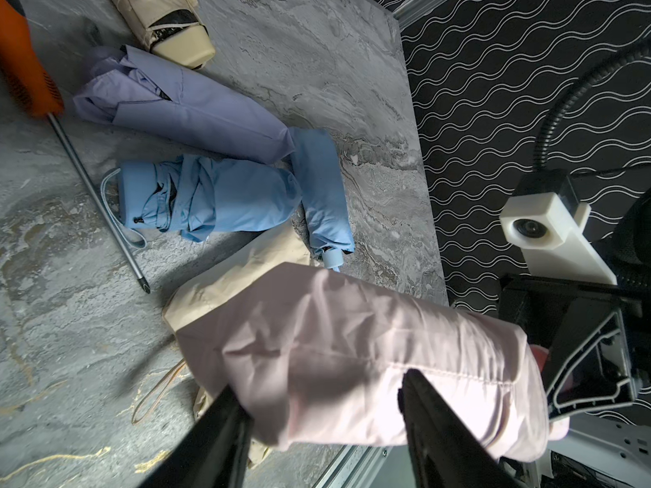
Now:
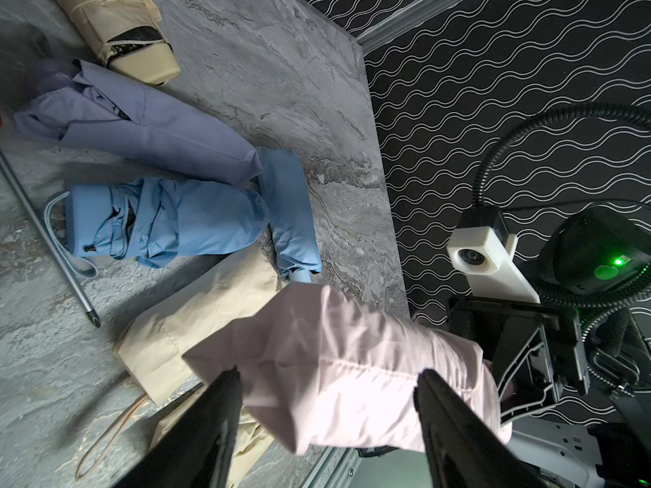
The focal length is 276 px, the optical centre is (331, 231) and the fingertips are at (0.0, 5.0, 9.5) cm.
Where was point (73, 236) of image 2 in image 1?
[125, 209]
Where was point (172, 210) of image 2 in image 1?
[209, 186]
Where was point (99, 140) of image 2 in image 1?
[144, 120]
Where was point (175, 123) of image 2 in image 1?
[211, 102]
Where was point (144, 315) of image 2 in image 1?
[187, 284]
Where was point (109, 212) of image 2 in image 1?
[154, 187]
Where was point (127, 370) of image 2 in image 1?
[173, 333]
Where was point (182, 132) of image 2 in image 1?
[217, 111]
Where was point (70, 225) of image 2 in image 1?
[122, 199]
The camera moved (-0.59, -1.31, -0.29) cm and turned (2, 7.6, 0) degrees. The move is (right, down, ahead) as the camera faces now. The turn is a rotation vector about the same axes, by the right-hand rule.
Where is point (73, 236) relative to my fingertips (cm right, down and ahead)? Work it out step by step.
In image 1: (125, 209)
Lens distortion: small
Without the rotation = (125, 209) rotated by (-2, -7.6, 0) degrees = (62, 217)
Disparity in y = 217 - 236 = -19 px
Pixels from centre = 217 - 231 = -14 px
Depth = (focal length * move down - pixels from centre * move ahead) / disparity = (276 * (-1.31) - (-14) * (-0.29)) / (-19) = (-361.56 - 4.06) / (-19) = -365.62 / (-19) = 19.2 cm
Right of the camera = (x - centre x) * depth / focal length = (73 - 331) * 19.2 / 276 = -17.9 cm
Down from the camera = (y - centre y) * depth / focal length = (236 - 231) * 19.2 / 276 = 0.3 cm
From the fingertips = (right, down, depth) - fingertips = (-17.9, 0.3, 19.2) - (0.0, 5.0, 9.5) = (-17.9, -4.7, 9.7) cm
Between the fingers? no
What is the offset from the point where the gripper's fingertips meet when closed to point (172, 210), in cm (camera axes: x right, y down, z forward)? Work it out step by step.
In image 1: (209, 186)
Lens distortion: small, but non-square pixels can throw off triangulation
Depth ≈ 23.1 cm
Right of the camera ≈ -13.3 cm
Down from the camera ≈ -1.6 cm
From the fingertips = (right, down, depth) - fingertips = (-13.3, -1.6, 23.1) - (0.0, 5.0, 9.5) = (-13.3, -6.6, 13.6) cm
Between the fingers? no
